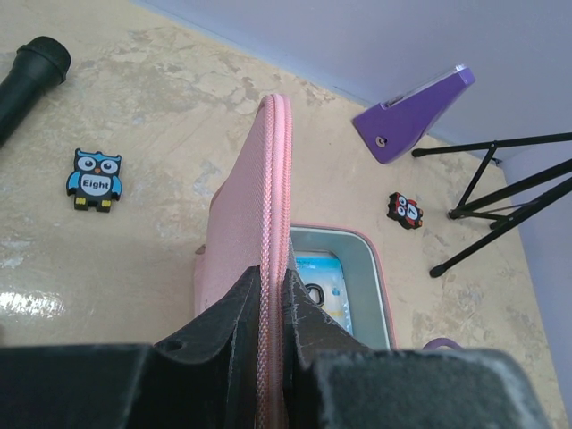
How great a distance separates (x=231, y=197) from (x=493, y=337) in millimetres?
661

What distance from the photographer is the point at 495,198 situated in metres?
0.625

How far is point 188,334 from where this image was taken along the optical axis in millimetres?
80

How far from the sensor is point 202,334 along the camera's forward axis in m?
0.080

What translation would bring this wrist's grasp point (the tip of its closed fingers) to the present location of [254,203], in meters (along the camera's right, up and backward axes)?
(-0.008, 0.031, -0.005)

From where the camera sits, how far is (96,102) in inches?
17.39

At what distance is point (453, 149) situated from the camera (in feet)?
2.171

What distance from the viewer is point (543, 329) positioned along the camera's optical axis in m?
0.739

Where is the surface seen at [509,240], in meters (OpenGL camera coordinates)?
(0.505, -0.055, -0.799)

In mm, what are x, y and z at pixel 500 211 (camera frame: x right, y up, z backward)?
(501, 14, -827)

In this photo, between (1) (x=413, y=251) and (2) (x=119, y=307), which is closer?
(2) (x=119, y=307)

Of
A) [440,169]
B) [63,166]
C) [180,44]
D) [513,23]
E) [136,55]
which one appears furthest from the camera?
[440,169]

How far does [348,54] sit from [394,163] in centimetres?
22.4

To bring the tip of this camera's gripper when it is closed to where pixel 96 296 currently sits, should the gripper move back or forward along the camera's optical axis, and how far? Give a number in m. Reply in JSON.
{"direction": "forward", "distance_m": 0.218}

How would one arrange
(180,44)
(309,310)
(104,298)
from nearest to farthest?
(309,310) → (104,298) → (180,44)

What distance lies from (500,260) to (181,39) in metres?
0.761

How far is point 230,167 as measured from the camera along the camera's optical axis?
50.4cm

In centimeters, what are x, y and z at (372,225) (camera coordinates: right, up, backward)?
(13.9, -1.4, -60.0)

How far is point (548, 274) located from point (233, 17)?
839mm

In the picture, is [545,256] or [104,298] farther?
[545,256]

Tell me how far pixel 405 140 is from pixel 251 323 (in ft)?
1.963

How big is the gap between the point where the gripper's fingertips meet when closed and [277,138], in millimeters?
59

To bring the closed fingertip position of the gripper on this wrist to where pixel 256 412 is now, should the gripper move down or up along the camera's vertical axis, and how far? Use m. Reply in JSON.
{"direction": "down", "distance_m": 0.034}

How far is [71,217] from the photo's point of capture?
381 mm

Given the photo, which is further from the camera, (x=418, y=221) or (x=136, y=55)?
(x=418, y=221)

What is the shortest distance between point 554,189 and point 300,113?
16.37 inches

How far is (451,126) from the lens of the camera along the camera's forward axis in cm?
81.6
